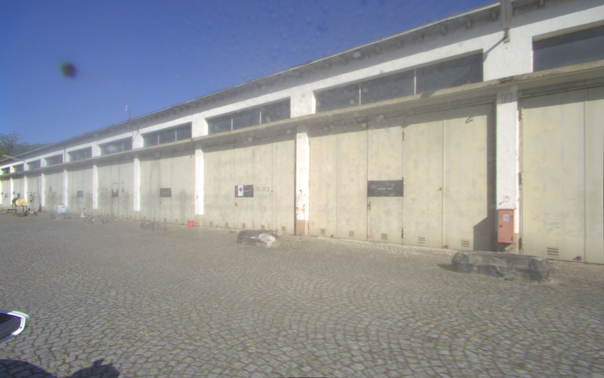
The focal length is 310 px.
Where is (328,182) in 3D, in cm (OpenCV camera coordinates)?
(88, -40, 1023)

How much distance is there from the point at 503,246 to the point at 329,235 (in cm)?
484

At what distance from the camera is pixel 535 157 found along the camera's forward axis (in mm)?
6972

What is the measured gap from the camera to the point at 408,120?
8.69 meters

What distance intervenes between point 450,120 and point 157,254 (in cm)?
817

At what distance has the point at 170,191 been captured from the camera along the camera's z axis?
1602 cm

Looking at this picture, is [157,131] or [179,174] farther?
[157,131]

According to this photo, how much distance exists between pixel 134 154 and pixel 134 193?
2.23 metres

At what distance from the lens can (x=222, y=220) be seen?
13457 millimetres

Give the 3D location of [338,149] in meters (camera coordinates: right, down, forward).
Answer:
(1.17, -1.42, 10.01)

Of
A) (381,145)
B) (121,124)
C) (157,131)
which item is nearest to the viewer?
(381,145)

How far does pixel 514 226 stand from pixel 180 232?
11.0 meters

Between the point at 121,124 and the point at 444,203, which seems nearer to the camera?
the point at 444,203

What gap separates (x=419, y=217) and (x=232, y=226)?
7.69 m

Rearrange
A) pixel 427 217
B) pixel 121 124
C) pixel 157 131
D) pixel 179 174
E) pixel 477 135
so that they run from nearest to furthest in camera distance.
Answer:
pixel 477 135 < pixel 427 217 < pixel 179 174 < pixel 157 131 < pixel 121 124

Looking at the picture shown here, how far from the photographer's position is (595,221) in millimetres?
6347

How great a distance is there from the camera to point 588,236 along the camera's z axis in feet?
21.1

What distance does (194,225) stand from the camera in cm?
1430

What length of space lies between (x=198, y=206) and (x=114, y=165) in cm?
970

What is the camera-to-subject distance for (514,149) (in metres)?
7.08

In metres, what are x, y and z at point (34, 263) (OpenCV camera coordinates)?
(-5.81, 1.44, 6.70)

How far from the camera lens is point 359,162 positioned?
9.55 metres

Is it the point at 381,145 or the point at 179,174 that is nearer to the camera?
the point at 381,145
